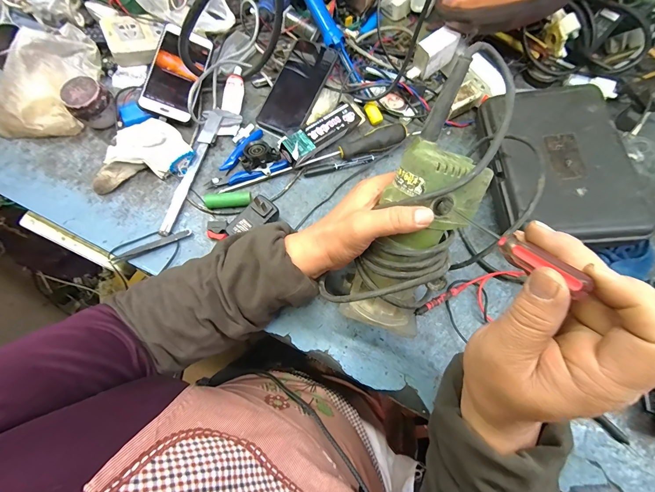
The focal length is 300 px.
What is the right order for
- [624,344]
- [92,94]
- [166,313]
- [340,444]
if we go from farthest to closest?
[92,94] > [340,444] > [166,313] > [624,344]

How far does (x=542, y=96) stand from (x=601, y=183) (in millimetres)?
149

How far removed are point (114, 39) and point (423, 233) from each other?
54.9 centimetres

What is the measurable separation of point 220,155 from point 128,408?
0.359 meters

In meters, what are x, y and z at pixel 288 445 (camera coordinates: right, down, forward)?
(-0.038, 0.193, 0.288)

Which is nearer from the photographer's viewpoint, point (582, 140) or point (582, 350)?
point (582, 350)

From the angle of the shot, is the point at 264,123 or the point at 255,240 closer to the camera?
the point at 255,240

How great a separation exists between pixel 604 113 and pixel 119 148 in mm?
679

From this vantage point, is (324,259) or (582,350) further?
(324,259)

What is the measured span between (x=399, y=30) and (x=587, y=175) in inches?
15.60

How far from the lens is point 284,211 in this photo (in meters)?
0.439

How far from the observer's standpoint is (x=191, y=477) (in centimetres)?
21.2

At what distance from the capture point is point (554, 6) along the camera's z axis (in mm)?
396

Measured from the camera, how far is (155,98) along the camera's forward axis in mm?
460

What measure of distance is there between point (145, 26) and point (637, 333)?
0.688 metres

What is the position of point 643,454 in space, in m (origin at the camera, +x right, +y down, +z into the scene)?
(0.366, 0.242, 0.345)

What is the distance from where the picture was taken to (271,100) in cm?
48.5

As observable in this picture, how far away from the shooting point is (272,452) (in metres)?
0.270

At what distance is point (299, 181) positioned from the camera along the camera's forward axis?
1.493ft

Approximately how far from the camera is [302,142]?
433mm

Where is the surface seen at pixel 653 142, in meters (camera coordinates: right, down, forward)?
(0.546, -0.173, 0.498)

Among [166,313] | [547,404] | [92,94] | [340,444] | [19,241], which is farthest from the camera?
[19,241]

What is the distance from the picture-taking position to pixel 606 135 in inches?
15.57
